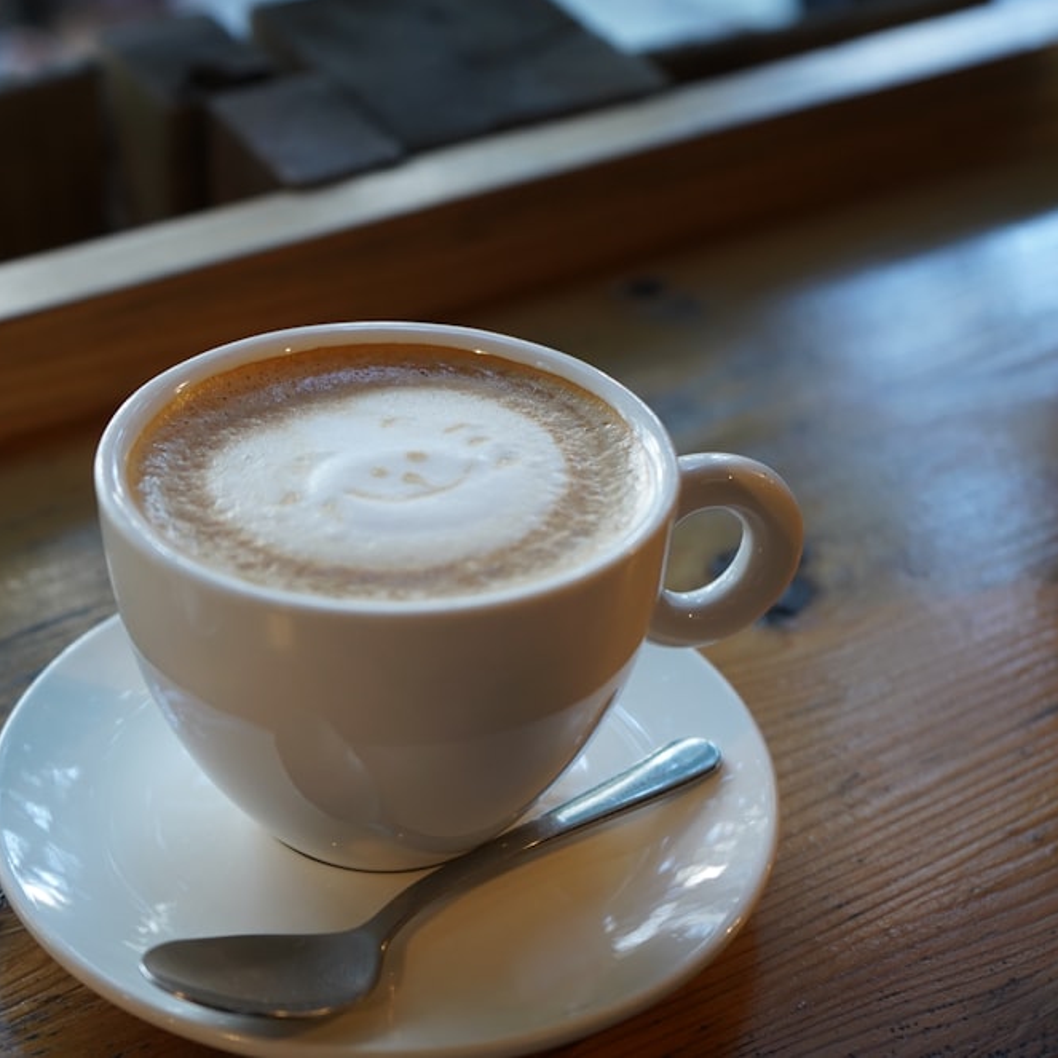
From this photo, how wide is the cappuccino cup at x=406, y=572? Report lengths in cm. Roughly is fine.
Answer: 10
More than 13 cm wide: is that true of the white ceramic cup at x=420, y=667?
Answer: Nope.
How long is the espresso drink at x=390, y=474, measured along its longest visible side? Report lengths in cm. Roughly is fine.
Answer: 9
